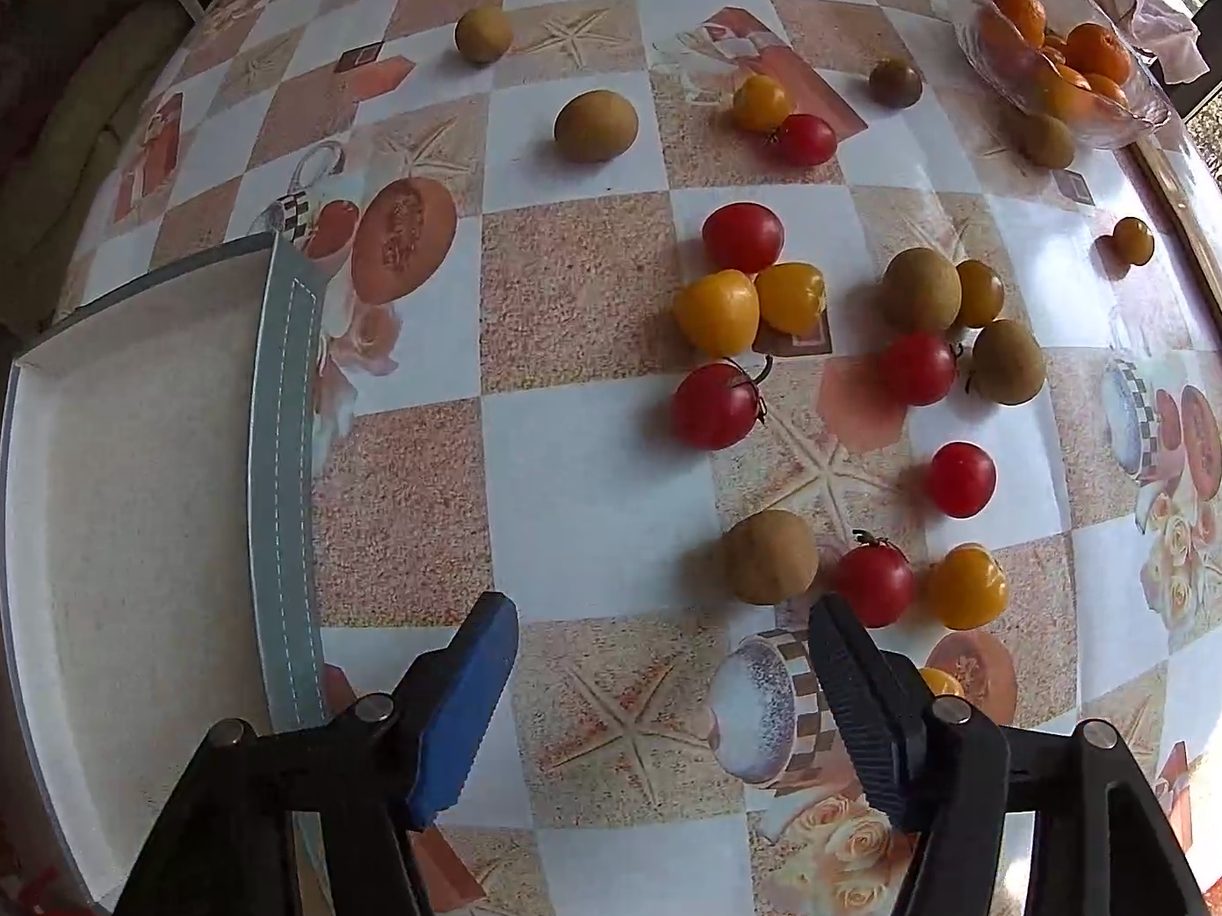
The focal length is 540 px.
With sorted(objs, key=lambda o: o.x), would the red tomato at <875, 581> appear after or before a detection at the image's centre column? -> after
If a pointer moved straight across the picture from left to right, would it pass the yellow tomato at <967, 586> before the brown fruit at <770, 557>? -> no
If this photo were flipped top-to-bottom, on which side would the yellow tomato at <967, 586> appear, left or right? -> right
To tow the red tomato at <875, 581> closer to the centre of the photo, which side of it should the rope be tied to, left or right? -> left
